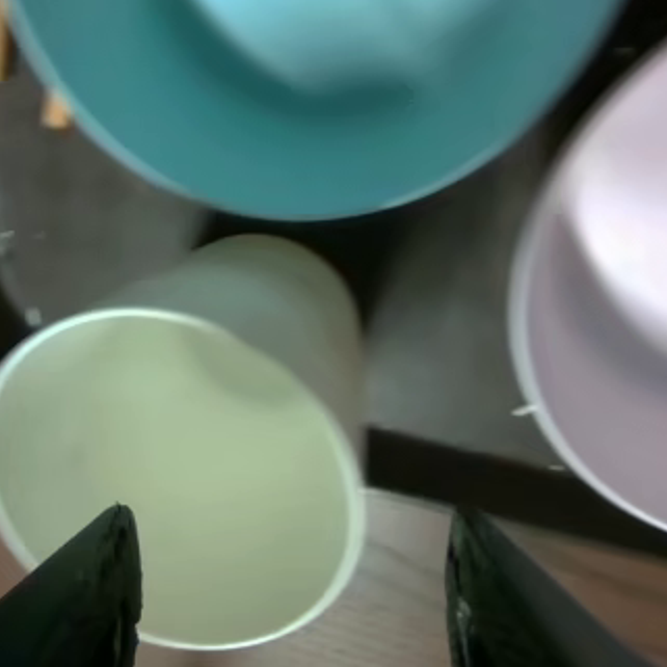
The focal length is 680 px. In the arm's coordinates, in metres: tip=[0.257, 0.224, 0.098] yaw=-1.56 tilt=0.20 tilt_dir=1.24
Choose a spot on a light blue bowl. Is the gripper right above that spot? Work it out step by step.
Light blue bowl: at (271, 152)
Where the gripper would land: (346, 343)
Gap right in the image ~ -0.019 m
Gap up in the image ~ 0.046 m
Image right, in the arm's axes = (cos(yaw), sin(yaw)) = (cos(-1.56), sin(-1.56)) = (0.011, -1.000)
Image up, in the arm's axes = (-sin(yaw), cos(yaw)) = (1.000, 0.011)
Move = gap right * image right + gap up * image up = -0.019 * (0.011, -1.000) + 0.046 * (1.000, 0.011) = (0.046, 0.020) m
Target = tip + move = (0.257, 0.224) + (0.046, 0.020) = (0.303, 0.244) m
Distance to move = sqrt(0.046**2 + 0.020**2) = 0.050 m
Lined up (within 0.02 m)? 0.050 >= 0.02, so no
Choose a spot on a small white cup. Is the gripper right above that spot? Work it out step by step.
Small white cup: at (173, 406)
Where the gripper would land: (346, 343)
Gap right in the image ~ -0.042 m
Gap up in the image ~ -0.017 m
Image right, in the arm's axes = (cos(yaw), sin(yaw)) = (cos(-1.56), sin(-1.56)) = (0.011, -1.000)
Image up, in the arm's axes = (-sin(yaw), cos(yaw)) = (1.000, 0.011)
Move = gap right * image right + gap up * image up = -0.042 * (0.011, -1.000) + (-0.017) * (1.000, 0.011) = (-0.017, 0.042) m
Target = tip + move = (0.257, 0.224) + (-0.017, 0.042) = (0.240, 0.266) m
Distance to move = sqrt((-0.017)**2 + 0.042**2) = 0.045 m
Lined up (within 0.02 m)? 0.045 >= 0.02, so no
